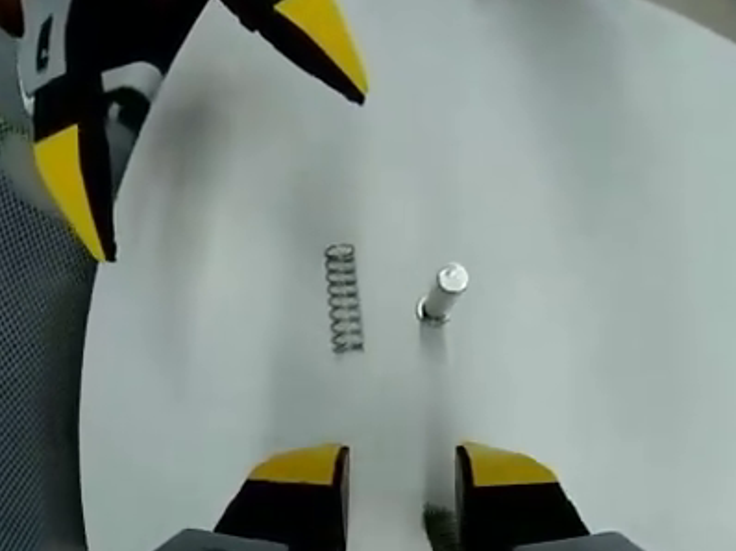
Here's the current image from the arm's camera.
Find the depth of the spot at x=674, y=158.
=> Approximately 8.9 inches.
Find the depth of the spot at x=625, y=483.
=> Approximately 6.3 inches.
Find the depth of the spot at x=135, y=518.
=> Approximately 6.3 inches.
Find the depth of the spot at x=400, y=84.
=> Approximately 9.5 inches.
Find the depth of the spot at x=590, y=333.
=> Approximately 7.4 inches.
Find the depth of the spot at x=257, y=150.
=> Approximately 8.9 inches.
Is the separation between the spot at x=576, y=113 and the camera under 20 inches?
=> Yes.
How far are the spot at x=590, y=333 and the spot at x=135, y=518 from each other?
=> Approximately 10.8 inches.
